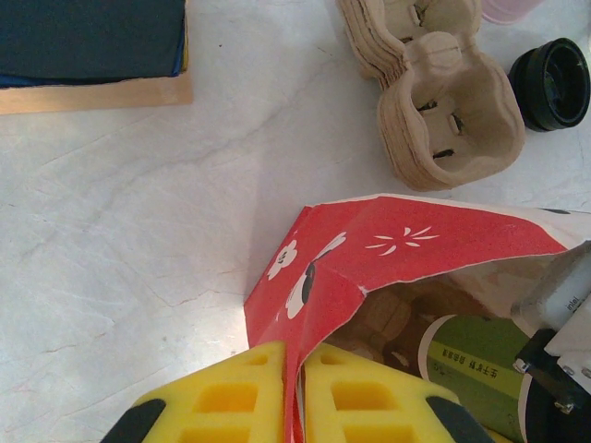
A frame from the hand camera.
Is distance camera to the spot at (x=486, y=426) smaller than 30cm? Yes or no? yes
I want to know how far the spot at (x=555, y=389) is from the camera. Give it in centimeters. 12.9cm
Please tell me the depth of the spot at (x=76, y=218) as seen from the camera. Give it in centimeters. 30.5cm
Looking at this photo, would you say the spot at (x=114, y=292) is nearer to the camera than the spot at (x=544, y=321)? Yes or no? no
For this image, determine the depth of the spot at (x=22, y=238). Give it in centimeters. 29.5cm
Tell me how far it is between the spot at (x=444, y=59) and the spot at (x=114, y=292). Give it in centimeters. 33.5cm
